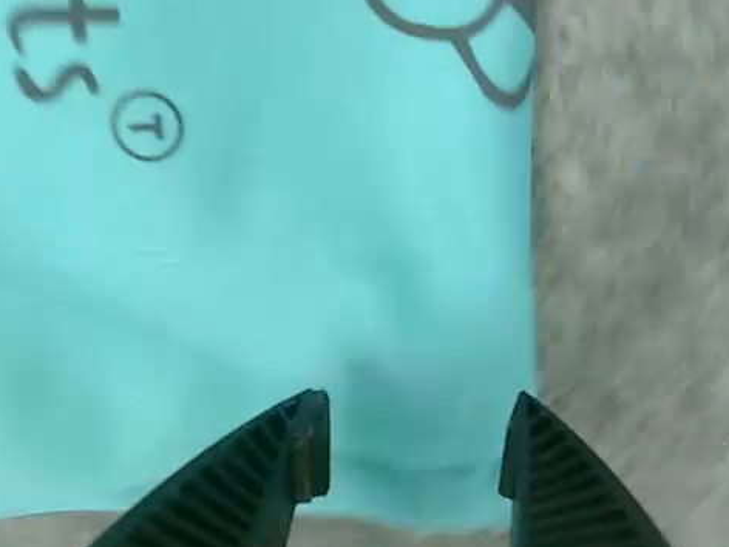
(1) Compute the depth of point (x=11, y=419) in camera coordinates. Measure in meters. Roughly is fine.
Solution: 0.16 m, roughly.
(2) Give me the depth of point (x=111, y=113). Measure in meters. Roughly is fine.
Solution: 0.14 m from the camera.
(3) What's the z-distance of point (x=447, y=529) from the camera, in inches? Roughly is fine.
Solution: I'd estimate 8 in.
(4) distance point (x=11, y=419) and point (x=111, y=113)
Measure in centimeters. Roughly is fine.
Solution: It's about 7 cm.
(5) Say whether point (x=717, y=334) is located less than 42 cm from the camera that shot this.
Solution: Yep
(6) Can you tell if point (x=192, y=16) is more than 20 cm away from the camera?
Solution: Nope
